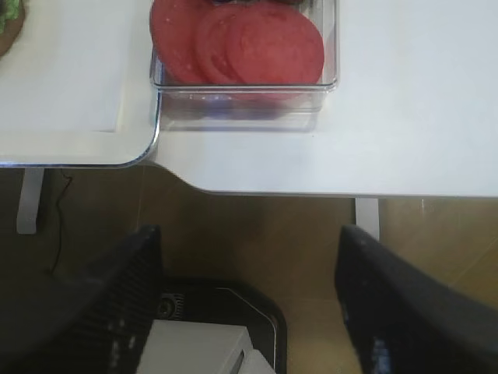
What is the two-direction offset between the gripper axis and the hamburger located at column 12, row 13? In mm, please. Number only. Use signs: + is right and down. [-198, -76]
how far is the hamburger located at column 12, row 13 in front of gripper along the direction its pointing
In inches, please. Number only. 9.6
